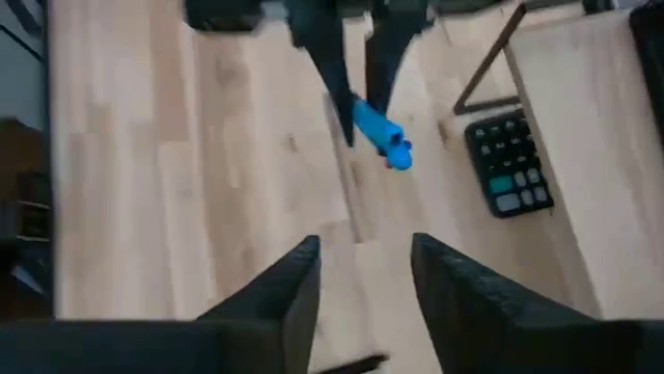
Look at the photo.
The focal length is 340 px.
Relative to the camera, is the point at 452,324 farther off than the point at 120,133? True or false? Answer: false
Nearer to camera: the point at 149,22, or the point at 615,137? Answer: the point at 615,137
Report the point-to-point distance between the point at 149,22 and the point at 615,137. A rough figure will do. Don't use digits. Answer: twenty-three inches
